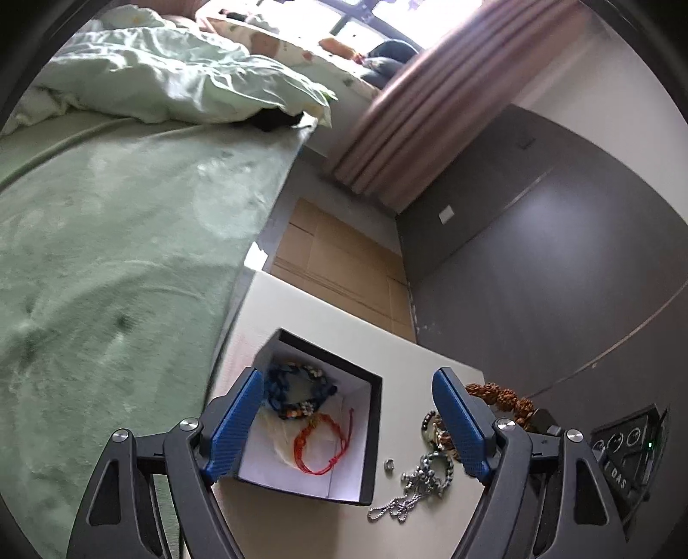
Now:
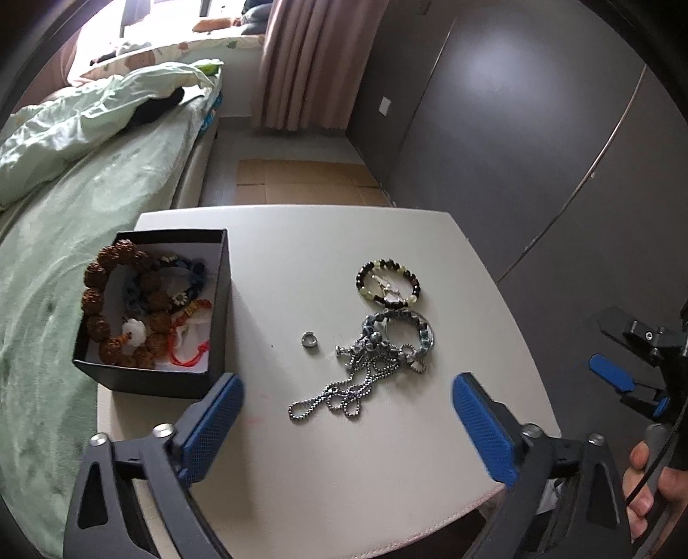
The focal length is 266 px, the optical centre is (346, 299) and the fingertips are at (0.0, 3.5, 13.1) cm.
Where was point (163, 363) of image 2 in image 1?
[293, 465]
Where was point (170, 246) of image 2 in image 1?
[320, 362]
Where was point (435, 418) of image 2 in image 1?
[440, 527]
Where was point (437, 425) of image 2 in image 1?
[440, 531]
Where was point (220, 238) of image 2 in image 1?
[372, 381]
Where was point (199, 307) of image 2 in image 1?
[321, 421]
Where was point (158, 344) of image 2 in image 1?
[287, 448]
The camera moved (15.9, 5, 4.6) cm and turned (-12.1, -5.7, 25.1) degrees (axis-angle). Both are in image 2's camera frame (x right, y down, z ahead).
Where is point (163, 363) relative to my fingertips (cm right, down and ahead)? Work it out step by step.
Same point in image 1: (293, 465)
Lens distortion: too large to triangulate
Estimated depth ≈ 15.6 cm
Right of the camera ≈ -13.3 cm
Down from the camera ≈ 4.7 cm
Offset = (right, down, depth) − fingertips = (-13.3, 4.7, 15.6) − (0.0, 3.5, 13.1) = (-13.3, 1.2, 2.5) cm
Between the fingers? no
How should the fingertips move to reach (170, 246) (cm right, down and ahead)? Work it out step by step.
Same point in image 1: (320, 362)
Lens distortion: too large to triangulate
Estimated depth ≈ 17.6 cm
Right of the camera ≈ -14.0 cm
Down from the camera ≈ -4.2 cm
Offset = (right, down, depth) − fingertips = (-14.0, -4.2, 17.6) − (0.0, 3.5, 13.1) = (-14.0, -7.7, 4.5) cm
Between the fingers? no
